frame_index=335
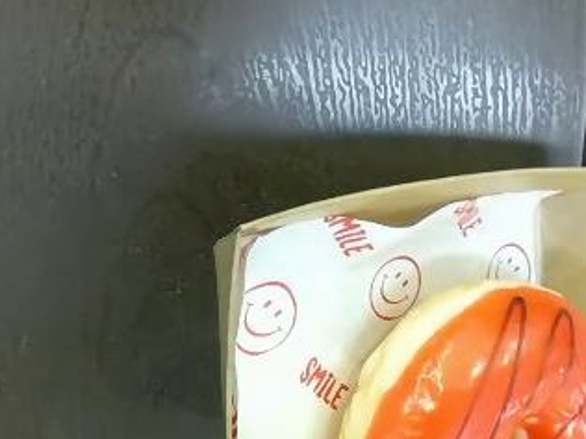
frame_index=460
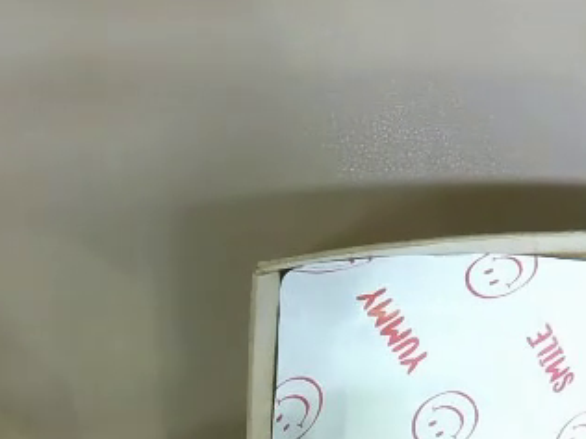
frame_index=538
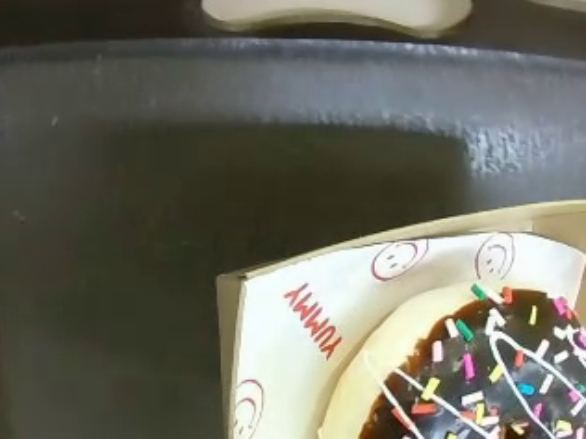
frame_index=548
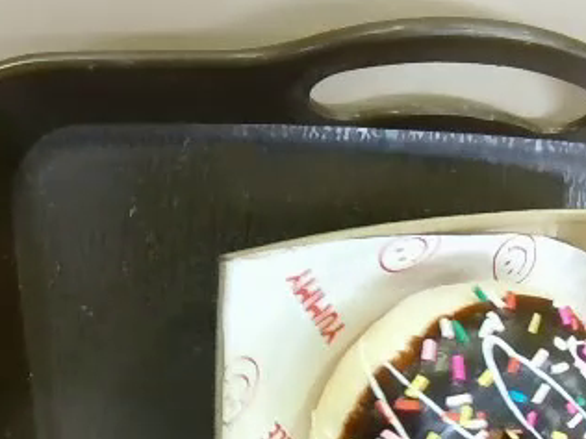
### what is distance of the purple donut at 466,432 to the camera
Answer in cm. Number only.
16.4

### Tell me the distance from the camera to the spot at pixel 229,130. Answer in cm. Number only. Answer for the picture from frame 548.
18.3

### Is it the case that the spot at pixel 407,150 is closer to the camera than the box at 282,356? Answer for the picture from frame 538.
No.

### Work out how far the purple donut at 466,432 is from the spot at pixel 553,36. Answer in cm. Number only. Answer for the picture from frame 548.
10.3

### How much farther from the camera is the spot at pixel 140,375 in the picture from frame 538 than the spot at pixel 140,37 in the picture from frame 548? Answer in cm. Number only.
5.7

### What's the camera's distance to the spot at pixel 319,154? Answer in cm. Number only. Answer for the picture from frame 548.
18.9

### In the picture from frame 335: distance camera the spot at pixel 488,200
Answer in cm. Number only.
17.1

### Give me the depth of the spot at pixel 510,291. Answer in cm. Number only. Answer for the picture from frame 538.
16.3

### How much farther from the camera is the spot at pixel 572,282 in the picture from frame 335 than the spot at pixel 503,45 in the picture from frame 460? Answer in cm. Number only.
3.7

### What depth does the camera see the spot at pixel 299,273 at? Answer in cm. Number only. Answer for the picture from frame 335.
14.5

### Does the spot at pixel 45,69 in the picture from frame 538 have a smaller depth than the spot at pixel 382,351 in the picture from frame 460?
No.

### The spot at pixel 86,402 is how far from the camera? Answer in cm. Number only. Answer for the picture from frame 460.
15.0

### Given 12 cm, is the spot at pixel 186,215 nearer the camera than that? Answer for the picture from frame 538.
No.

